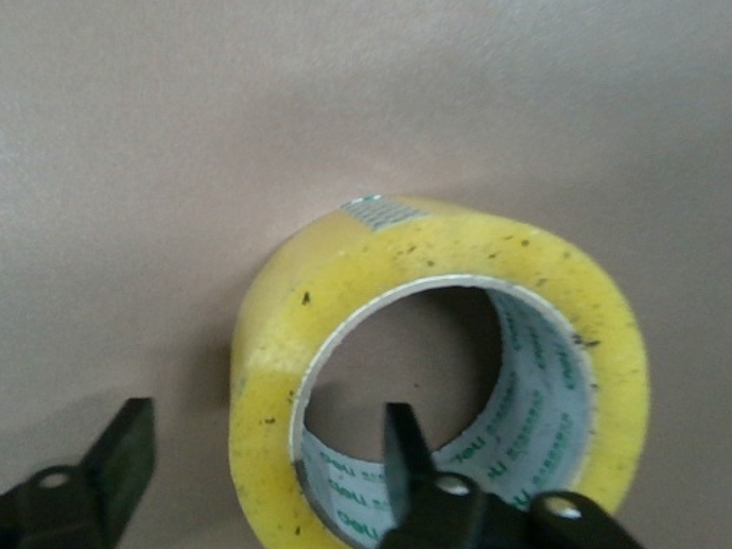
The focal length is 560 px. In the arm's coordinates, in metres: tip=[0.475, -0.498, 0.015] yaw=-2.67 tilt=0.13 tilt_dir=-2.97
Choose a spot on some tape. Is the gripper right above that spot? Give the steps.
Tape: at (563, 419)
Spot straight below the gripper: (268, 446)
Offset right in the image ≈ 0.080 m
Offset up in the image ≈ 0.012 m
Image right, in the arm's axes = (cos(yaw), sin(yaw)) = (cos(-2.67), sin(-2.67)) = (-0.891, -0.454)
Image up, in the arm's axes = (-sin(yaw), cos(yaw)) = (0.454, -0.891)
Move = offset right × image right + offset up × image up = 0.080 × (-0.891, -0.454) + 0.012 × (0.454, -0.891) = (-0.066, -0.047) m
Goal = tip + move = (0.475, -0.498) + (-0.066, -0.047) = (0.409, -0.545) m
Distance to move = √((-0.066)² + (-0.047)²) = 0.081 m
Lined up (within 0.02 m)? 0.081 ≥ 0.02, so no
